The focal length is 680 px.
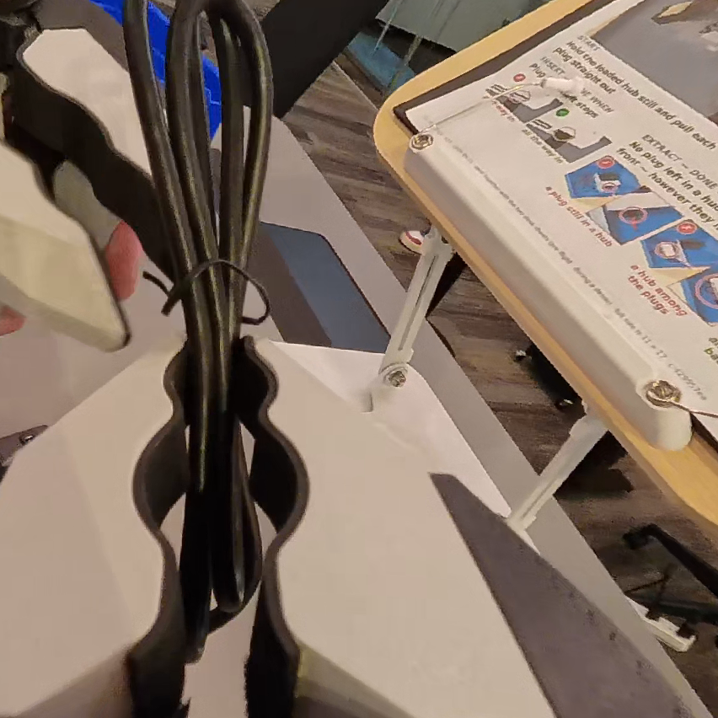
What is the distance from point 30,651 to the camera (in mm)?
62

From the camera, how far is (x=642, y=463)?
31.3 cm

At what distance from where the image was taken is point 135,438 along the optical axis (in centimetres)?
9.4

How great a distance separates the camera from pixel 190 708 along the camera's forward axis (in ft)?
0.90

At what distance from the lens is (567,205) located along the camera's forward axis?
1.239 ft

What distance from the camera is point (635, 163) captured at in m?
0.39

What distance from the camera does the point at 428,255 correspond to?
440 millimetres

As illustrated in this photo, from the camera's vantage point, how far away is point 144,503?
87 mm

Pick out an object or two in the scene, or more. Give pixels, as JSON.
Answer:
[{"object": "blue bin", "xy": [160, 49]}, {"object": "bundled black USB cable", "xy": [211, 209]}]
